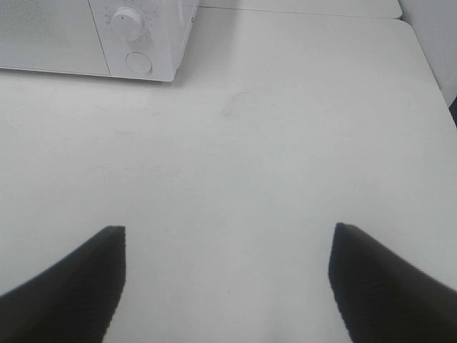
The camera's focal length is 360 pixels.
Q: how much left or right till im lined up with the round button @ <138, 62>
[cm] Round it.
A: Left by 11 cm.
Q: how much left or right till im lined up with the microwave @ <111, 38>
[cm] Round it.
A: Left by 14 cm.
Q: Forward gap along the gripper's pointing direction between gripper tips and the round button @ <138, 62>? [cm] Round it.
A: 41 cm.
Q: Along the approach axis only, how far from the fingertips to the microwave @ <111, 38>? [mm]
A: 394 mm.
